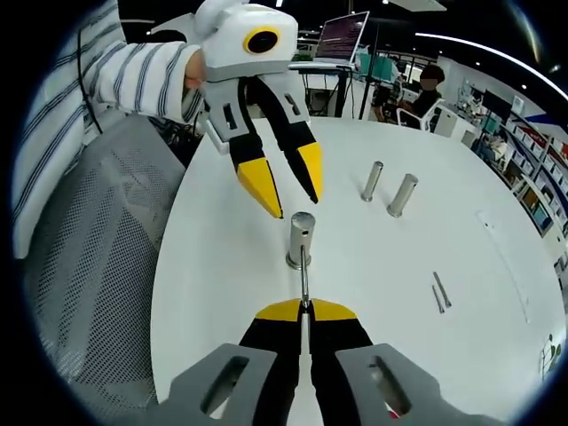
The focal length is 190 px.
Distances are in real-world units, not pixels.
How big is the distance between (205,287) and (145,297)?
0.111 metres

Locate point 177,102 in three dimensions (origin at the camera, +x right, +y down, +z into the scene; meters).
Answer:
(-0.135, -0.131, 0.154)

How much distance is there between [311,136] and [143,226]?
259mm

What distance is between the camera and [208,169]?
0.996ft

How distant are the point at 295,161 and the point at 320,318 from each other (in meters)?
0.114

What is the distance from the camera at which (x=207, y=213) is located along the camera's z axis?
0.765 ft

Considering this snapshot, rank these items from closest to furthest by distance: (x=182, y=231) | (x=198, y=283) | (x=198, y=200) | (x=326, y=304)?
(x=326, y=304) < (x=198, y=283) < (x=182, y=231) < (x=198, y=200)

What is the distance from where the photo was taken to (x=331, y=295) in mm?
169

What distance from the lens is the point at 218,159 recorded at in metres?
0.326

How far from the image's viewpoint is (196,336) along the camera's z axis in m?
0.129

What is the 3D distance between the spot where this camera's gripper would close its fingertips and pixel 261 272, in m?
0.070

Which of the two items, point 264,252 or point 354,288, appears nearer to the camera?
point 354,288

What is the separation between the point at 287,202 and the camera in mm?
253

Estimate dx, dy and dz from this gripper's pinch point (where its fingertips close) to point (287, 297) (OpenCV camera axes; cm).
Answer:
(-1.1, 1.5, 4.1)

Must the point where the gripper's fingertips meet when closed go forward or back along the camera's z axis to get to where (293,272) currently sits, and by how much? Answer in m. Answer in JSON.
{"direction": "forward", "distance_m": 0.060}

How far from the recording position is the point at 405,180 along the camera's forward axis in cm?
21.1

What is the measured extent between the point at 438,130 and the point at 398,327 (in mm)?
3684

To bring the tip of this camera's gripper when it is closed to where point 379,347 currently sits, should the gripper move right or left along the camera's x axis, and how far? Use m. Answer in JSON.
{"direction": "right", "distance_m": 0.027}

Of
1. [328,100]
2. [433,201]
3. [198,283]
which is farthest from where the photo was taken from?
[328,100]

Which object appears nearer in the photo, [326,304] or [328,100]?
[326,304]

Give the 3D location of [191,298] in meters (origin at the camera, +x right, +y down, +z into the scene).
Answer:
(-0.105, 0.083, 0.155)

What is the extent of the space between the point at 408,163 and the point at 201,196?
426 millimetres

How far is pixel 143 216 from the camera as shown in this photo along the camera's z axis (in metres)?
0.213

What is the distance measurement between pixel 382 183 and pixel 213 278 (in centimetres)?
29.3

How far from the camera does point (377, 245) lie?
212 mm

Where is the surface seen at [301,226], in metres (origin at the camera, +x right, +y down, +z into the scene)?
(0.004, 0.008, 0.144)
